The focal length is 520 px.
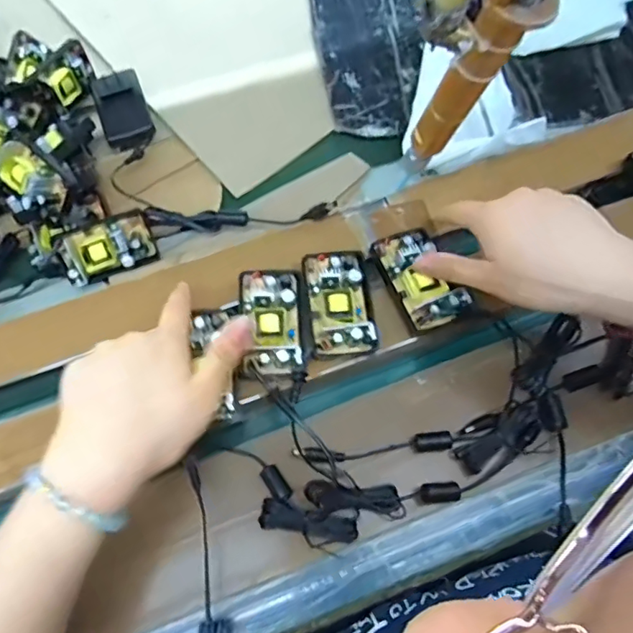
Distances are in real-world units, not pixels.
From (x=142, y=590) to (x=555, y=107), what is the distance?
0.615 metres

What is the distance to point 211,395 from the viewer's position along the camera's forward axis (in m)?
0.298

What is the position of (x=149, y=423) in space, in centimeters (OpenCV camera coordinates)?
(-9.1, 5.8, 27.5)

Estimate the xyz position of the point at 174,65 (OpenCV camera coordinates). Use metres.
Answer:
(-0.151, -0.267, 0.549)

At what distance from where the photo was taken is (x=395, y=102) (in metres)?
0.545

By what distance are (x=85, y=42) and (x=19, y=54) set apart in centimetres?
7.4

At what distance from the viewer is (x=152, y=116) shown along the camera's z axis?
1.699ft

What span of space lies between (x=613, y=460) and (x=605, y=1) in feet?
1.489

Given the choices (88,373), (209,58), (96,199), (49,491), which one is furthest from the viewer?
(209,58)

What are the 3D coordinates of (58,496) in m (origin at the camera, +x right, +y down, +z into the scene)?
(-0.129, 0.090, 0.252)

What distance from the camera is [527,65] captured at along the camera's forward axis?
0.568m

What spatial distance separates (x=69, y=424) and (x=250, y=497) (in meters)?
0.198

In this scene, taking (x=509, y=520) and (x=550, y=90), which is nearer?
(x=509, y=520)

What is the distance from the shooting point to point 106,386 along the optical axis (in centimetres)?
28.0

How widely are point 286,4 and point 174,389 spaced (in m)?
0.490

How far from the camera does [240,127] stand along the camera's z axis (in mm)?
523

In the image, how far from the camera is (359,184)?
507mm

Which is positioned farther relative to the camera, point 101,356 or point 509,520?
point 509,520

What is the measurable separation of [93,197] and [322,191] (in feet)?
0.685

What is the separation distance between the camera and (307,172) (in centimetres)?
50.7

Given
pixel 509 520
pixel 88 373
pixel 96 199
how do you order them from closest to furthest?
1. pixel 88 373
2. pixel 509 520
3. pixel 96 199

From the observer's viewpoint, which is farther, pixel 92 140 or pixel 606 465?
pixel 92 140

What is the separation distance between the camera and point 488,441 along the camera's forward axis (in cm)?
41.2
